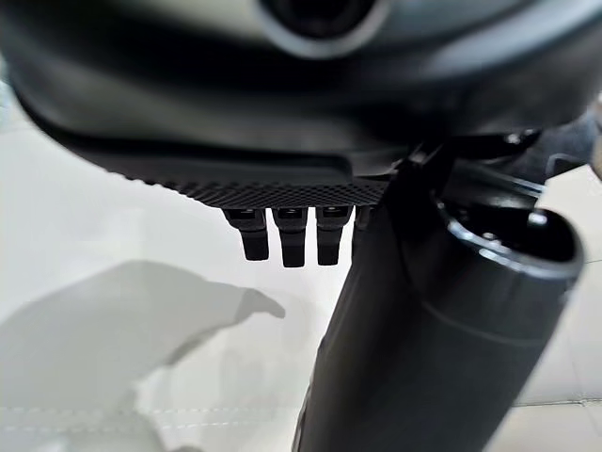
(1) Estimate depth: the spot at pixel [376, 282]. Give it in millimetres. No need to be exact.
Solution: 68 mm or so.
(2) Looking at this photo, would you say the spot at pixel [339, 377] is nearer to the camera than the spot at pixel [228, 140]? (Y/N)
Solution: N
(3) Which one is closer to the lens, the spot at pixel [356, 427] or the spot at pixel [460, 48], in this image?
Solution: The spot at pixel [460, 48] sits closer.
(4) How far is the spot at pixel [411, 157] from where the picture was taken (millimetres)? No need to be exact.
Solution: The spot at pixel [411, 157] sits about 62 mm away.
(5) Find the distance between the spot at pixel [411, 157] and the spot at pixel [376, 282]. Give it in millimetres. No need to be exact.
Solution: My estimate is 29 mm.
